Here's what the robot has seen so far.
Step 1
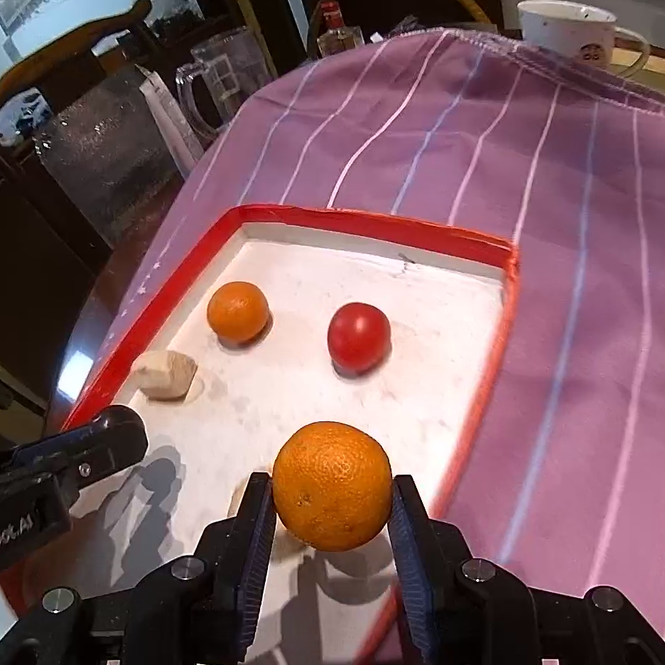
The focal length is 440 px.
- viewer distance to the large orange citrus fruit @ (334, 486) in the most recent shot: 10.4cm
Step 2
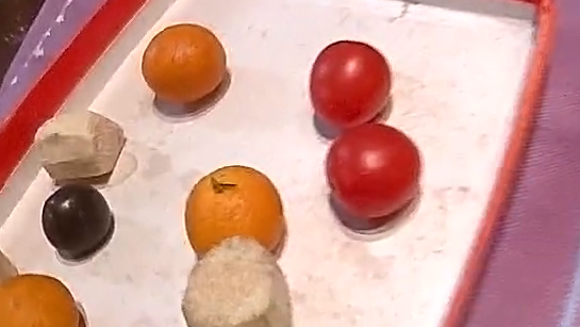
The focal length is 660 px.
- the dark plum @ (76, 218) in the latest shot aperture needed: 2.8cm
